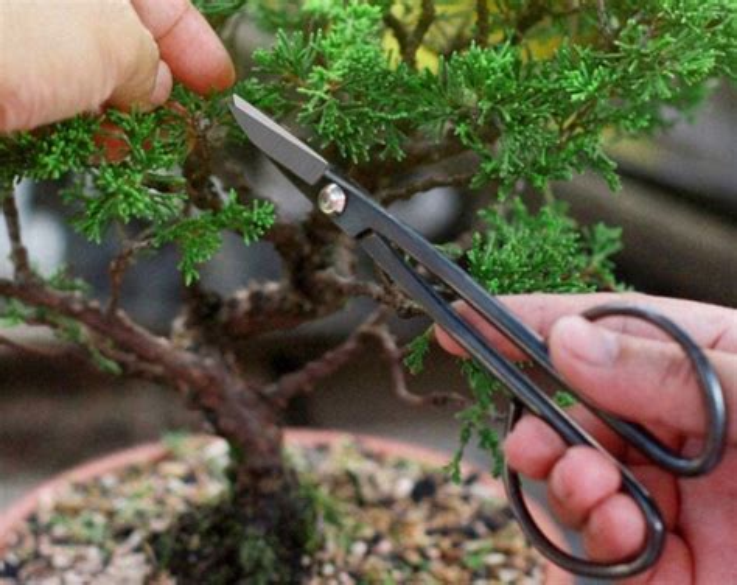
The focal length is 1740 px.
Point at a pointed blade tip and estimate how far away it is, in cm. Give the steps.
Position in the image: (277, 142)
Edge pixels: (230, 103), (321, 176)
Size in the image = sqrt((321 - 230)^2 + (176 - 103)^2) = 117 px
Physical size ≈ 3.2 cm
Distance = focal length * physical size / size in the image = 1740 * 3.2 / 117 = 47.6 cm
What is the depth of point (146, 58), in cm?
47.6
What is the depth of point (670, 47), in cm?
47.3
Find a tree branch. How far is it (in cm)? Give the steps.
Position in the image: (347, 355)
Edge pixels: (266, 388), (468, 400)
Size in the image = sqrt((468 - 266)^2 + (400 - 388)^2) = 202 px
Physical size ≈ 7.4 cm
Distance = focal length * physical size / size in the image = 1740 * 7.4 / 202 = 63.7 cm
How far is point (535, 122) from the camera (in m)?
0.489
